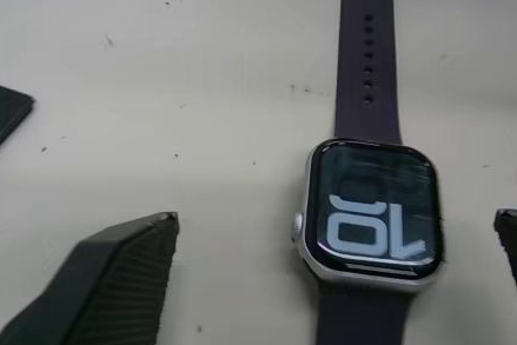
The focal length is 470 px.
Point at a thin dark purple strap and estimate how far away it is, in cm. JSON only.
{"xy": [366, 77], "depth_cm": 16.8}
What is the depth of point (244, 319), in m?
0.115
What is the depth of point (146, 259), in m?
0.082
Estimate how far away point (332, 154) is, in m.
0.124
